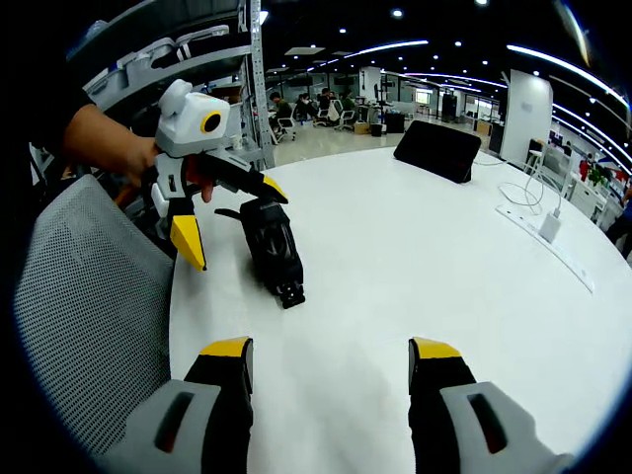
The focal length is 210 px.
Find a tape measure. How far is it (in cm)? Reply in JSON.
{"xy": [269, 243], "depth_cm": 19.0}
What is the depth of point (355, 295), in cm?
20.9
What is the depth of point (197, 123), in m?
0.158
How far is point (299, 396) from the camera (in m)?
0.133
